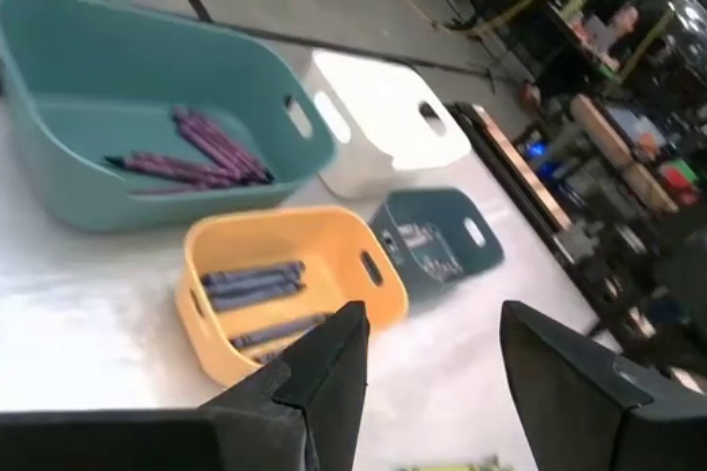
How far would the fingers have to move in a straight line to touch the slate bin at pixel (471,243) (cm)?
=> 41.6 cm
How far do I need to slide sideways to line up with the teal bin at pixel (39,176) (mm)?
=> Left 216 mm
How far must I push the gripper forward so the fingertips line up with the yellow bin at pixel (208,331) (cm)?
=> 12.5 cm
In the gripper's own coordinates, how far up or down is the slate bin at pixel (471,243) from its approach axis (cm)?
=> Down 11.7 cm
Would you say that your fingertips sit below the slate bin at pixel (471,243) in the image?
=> Yes
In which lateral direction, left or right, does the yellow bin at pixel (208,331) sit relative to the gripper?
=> Left
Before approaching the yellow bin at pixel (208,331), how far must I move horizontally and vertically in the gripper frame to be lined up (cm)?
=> Left 11.9 cm, then down 7.7 cm
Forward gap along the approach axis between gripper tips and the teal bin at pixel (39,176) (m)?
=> 0.152 m
